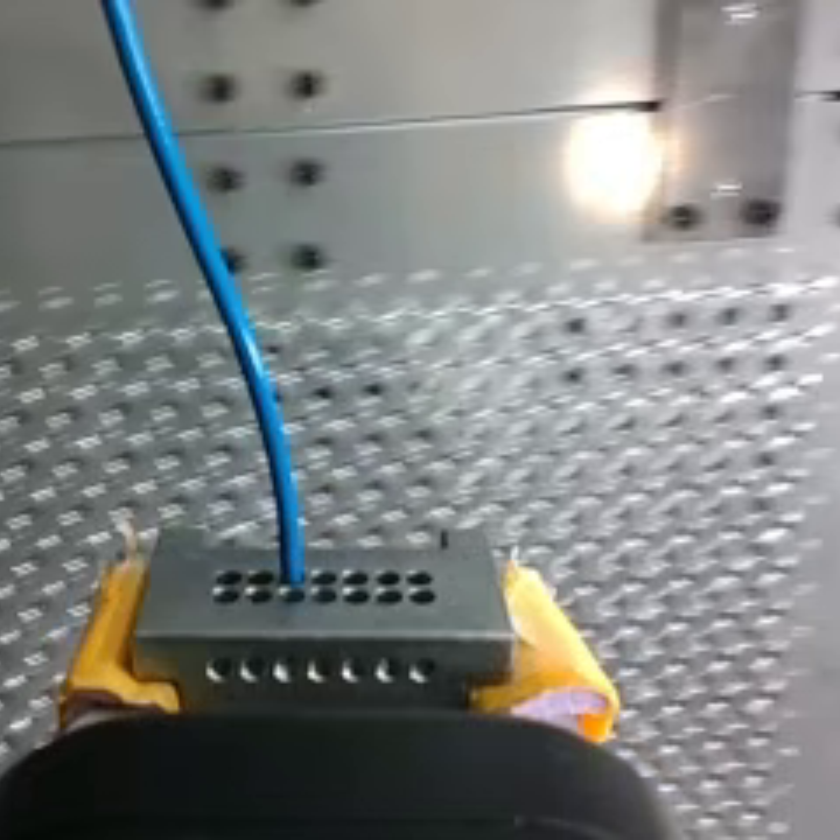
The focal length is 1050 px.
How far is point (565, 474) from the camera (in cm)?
43.3
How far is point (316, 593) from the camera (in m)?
0.122
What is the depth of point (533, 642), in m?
0.122
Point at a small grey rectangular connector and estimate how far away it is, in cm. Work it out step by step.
Pixel: (383, 638)
Edge pixels: (138, 619), (505, 619)
Span in pixels = 505 - 138 = 367 px
Real span ~ 4.1 cm
Depth = focal length * real span / span in pixels = 1050 * 4.1 / 367 = 11.7 cm
